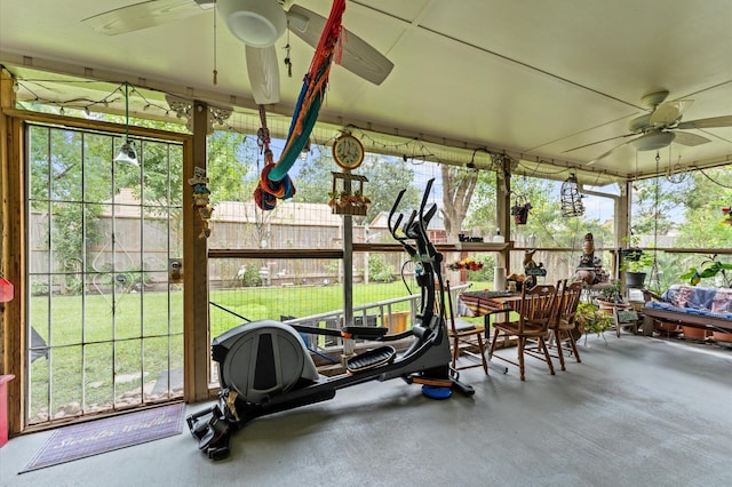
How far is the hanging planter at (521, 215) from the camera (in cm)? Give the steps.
Edge pixels: (521, 204), (521, 225)
True size ≈ 28.8 cm
Size in the image = 225 - 204 = 21 px
Focal length ≈ 320 px
Depth = focal length * true size / size in the image = 320 * 28.8 / 21 = 438.9 cm
